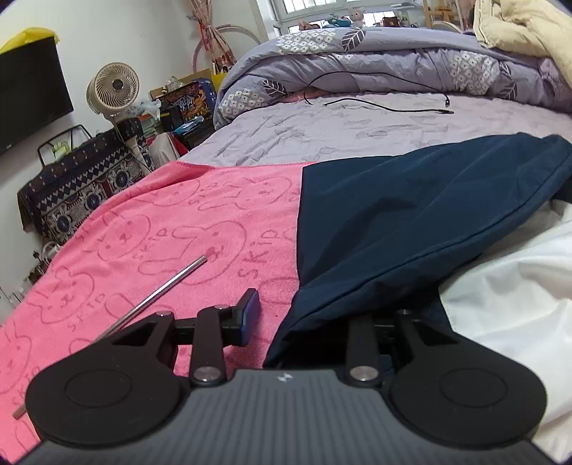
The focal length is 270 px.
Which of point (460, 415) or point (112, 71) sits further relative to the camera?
point (112, 71)

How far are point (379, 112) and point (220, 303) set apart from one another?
49.6 centimetres

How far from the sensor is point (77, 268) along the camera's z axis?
23.4 cm

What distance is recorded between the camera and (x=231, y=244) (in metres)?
0.219

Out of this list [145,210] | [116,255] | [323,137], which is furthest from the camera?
[323,137]

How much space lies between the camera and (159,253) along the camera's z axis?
0.764 ft

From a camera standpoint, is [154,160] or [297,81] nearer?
[297,81]

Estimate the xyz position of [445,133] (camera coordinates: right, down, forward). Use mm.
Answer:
(243, -153, 344)

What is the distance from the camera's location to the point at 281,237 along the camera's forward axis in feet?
0.695

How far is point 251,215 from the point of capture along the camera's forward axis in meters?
0.252

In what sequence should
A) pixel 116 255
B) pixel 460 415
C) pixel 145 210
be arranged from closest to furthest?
pixel 460 415, pixel 116 255, pixel 145 210

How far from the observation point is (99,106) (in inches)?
34.63

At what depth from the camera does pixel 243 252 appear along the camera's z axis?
0.677 feet

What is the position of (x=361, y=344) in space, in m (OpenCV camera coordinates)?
(0.021, 0.033, 0.073)

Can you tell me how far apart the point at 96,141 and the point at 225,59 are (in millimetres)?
1421

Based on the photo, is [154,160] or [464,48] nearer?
[464,48]

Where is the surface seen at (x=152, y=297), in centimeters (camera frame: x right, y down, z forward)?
(-10.3, 4.9, 18.0)

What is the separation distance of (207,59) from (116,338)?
2.521 m

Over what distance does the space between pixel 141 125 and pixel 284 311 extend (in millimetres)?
1505

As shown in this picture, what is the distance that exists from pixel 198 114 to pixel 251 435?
1.880 metres

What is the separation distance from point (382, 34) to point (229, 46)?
6.006 feet

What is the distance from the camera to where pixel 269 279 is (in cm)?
17.4

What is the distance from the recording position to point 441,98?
51.8 centimetres
